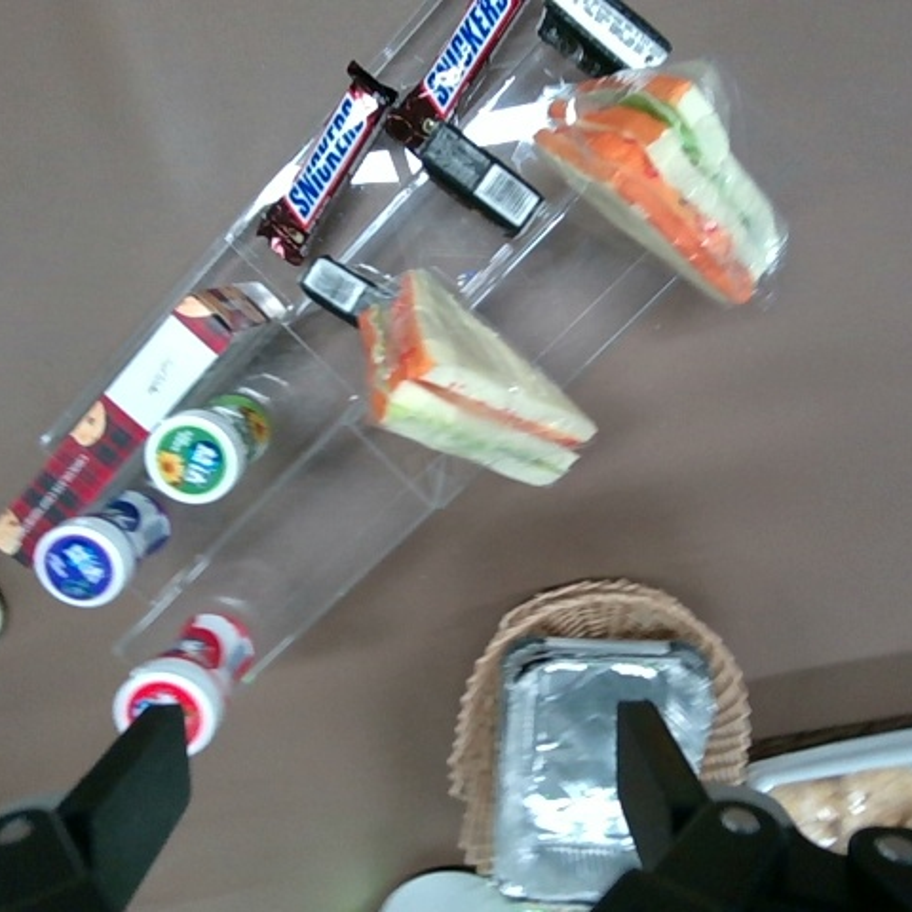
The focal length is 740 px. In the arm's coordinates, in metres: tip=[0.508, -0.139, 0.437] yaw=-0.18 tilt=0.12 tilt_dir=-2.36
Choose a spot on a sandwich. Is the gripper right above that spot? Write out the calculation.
Sandwich: at (665, 164)
Going straight down, the gripper lands at: (468, 457)
Error right in the image ~ 0.089 m
Error up in the image ~ 0.137 m
Image right, in the arm's axes = (cos(yaw), sin(yaw)) = (cos(-0.18), sin(-0.18)) = (0.984, -0.179)
Image up, in the arm's axes = (-sin(yaw), cos(yaw)) = (0.179, 0.984)
Move = error right * image right + error up * image up = 0.089 * (0.984, -0.179) + 0.137 * (0.179, 0.984) = (0.112, 0.119) m
New position = tip + move = (0.508, -0.139) + (0.112, 0.119) = (0.620, -0.020) m
Distance to move = sqrt(0.112**2 + 0.119**2) = 0.163 m
Lined up (within 0.02 m)? 0.163 >= 0.02, so no
